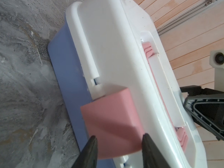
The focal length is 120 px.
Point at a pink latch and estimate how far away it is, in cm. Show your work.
Location: (111, 117)
Opposite edges: (89, 135), (138, 117)
Apparent size = sqrt((138 - 89)**2 + (135 - 117)**2) = 52 px
Physical size ~ 4.4 cm
Distance from the camera = focal length * physical size / apparent size = 120 * 4.4 / 52 = 10.2 cm
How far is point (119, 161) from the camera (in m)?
0.116
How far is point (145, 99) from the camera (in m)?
0.104
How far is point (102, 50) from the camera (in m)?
0.120
